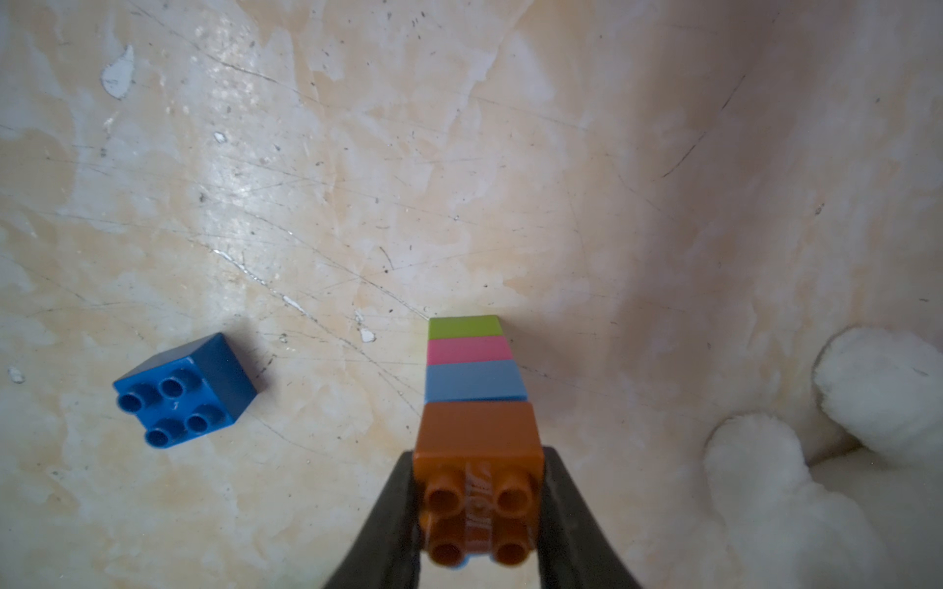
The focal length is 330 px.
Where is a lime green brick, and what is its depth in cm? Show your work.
Location: (463, 326)
Opposite edges: (428, 329), (500, 325)
Span in the image = √((500 − 428)² + (329 − 325)²) = 72 px
Actual span ≈ 3.1 cm
Distance = focal length × actual span ÷ span in the image = 330 × 3.1 ÷ 72 = 14.2 cm
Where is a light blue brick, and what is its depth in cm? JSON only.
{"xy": [474, 382], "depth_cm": 10.6}
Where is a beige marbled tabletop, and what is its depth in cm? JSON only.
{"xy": [305, 204], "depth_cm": 13.0}
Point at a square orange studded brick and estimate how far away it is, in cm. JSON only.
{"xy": [476, 433], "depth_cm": 8.6}
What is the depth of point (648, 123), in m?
0.135
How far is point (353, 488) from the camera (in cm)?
17.4
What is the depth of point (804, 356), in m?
0.181
